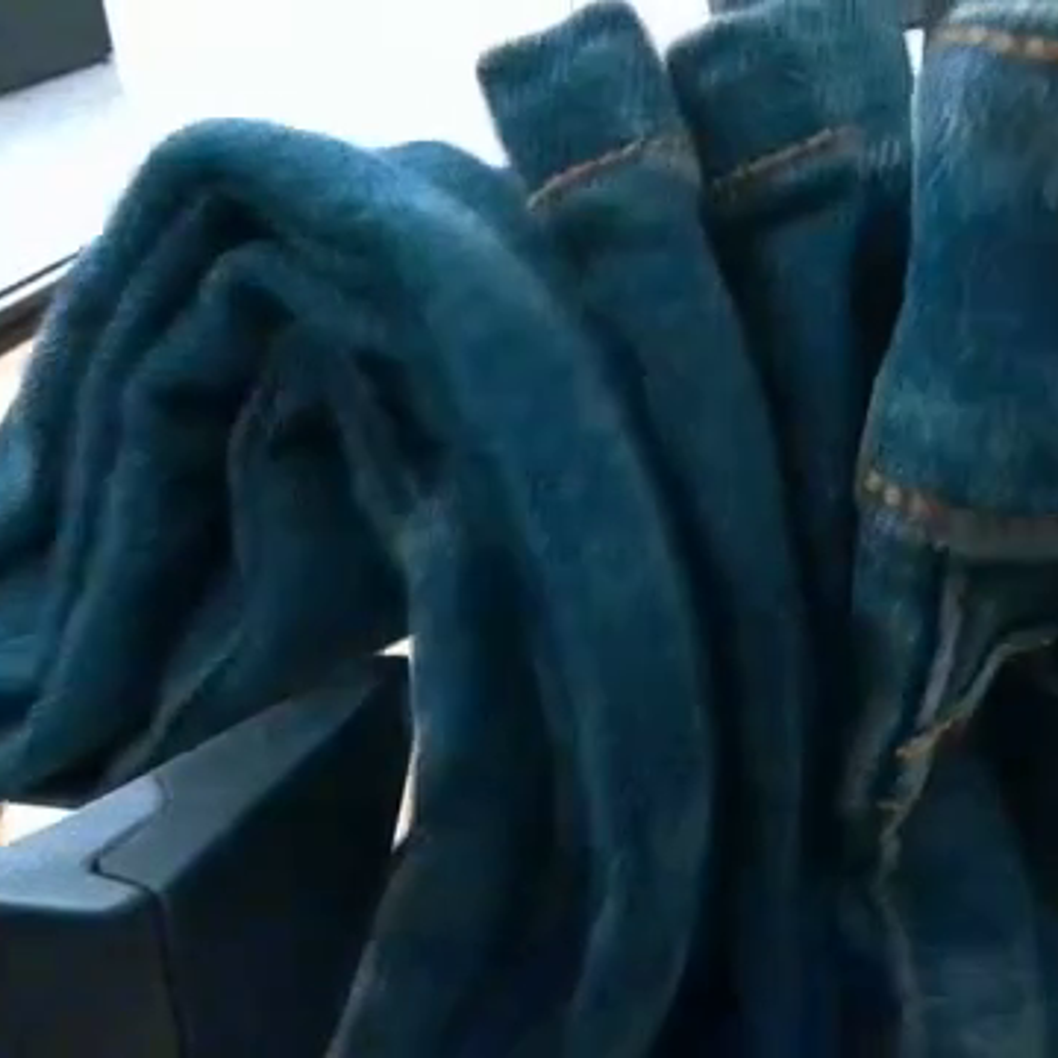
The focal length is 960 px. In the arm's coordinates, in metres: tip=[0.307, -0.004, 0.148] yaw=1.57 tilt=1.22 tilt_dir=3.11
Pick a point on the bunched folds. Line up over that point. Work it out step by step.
Bunched folds: at (648, 501)
Where the gripper would land: (714, 702)
Offset right in the picture ≈ -0.011 m
Offset up in the picture ≈ -0.004 m
Picture right, in the arm's axes = (cos(yaw), sin(yaw)) = (cos(1.57), sin(1.57)) = (0.001, 1.000)
Picture up, in the arm's axes = (-sin(yaw), cos(yaw)) = (-1.000, 0.001)
Move = offset right × picture right + offset up × picture up = -0.011 × (0.001, 1.000) + (-0.004) × (-1.000, 0.001) = (0.004, -0.011) m
New position = tip + move = (0.307, -0.004) + (0.004, -0.011) = (0.311, -0.015) m
Length of the move = √(0.004² + (-0.011)²) = 0.012 m
Already lined up (within 0.02 m)? 0.012 < 0.02, so yes
